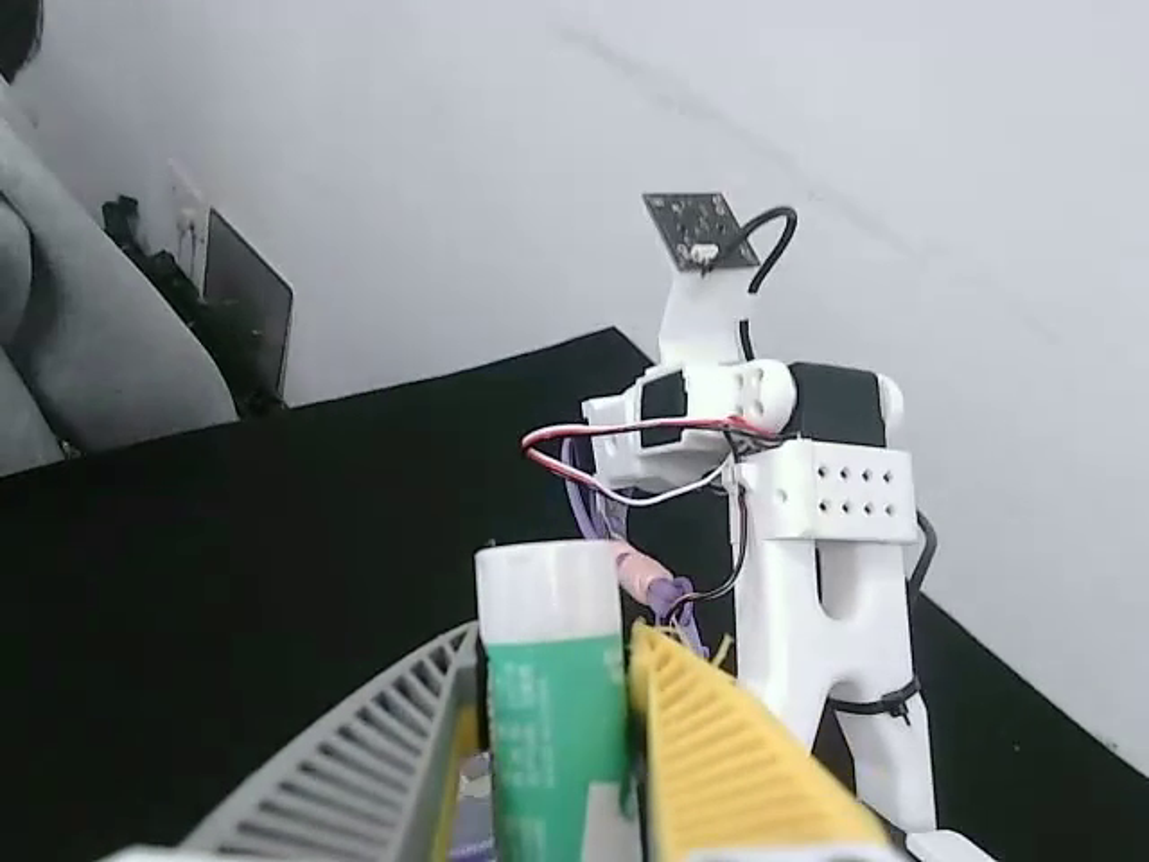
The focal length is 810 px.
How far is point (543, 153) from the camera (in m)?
0.771
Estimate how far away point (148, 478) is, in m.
0.510
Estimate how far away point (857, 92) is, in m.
0.552
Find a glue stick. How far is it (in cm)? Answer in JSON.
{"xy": [548, 593], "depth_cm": 11.5}
